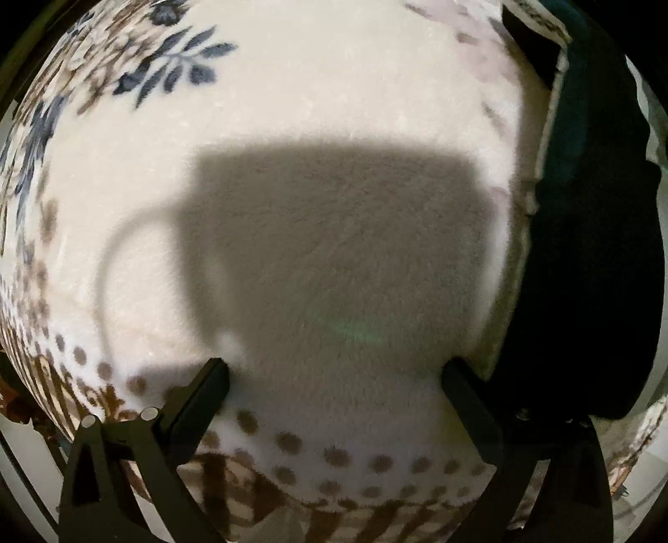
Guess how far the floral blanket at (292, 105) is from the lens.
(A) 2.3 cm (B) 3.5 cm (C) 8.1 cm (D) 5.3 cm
C
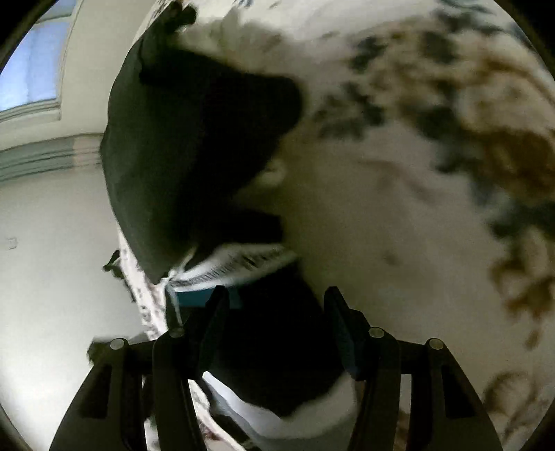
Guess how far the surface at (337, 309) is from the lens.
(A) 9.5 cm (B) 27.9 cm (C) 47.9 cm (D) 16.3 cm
A
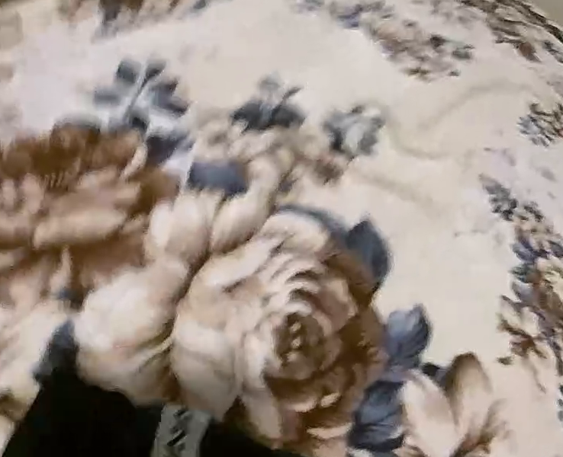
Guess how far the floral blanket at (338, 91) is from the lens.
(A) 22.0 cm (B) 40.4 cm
B
